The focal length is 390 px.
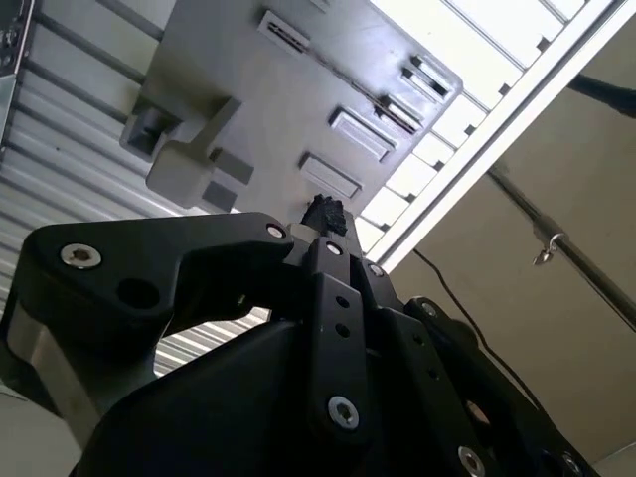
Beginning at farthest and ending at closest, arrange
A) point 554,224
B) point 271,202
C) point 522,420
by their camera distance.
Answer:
point 554,224, point 271,202, point 522,420

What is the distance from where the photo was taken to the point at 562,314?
1574 millimetres

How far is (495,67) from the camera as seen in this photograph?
1.027 ft

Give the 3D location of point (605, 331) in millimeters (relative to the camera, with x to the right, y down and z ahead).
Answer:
(1209, 392, 1628)

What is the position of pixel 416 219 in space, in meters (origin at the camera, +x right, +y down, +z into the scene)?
(0.100, -0.019, 0.395)

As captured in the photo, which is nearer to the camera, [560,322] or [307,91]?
[307,91]

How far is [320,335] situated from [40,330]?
50 mm

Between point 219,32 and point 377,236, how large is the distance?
230mm

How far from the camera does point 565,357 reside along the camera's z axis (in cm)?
171.3

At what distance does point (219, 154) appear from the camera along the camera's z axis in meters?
0.331

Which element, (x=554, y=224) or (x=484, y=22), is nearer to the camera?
(x=484, y=22)

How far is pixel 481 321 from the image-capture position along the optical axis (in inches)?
62.31

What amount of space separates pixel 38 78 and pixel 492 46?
1.202ft

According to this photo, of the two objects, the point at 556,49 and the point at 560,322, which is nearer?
the point at 556,49

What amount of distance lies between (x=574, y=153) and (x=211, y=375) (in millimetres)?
1406

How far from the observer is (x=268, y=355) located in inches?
3.01

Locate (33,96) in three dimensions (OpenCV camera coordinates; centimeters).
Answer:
(-23.8, -11.8, 32.6)

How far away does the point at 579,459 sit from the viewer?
0.079m

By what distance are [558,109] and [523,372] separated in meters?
1.192

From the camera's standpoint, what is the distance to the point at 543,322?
159.7cm

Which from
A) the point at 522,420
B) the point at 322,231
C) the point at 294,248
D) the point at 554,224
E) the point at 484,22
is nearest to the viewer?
the point at 522,420

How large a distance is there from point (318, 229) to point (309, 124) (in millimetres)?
210

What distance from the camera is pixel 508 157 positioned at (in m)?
1.188
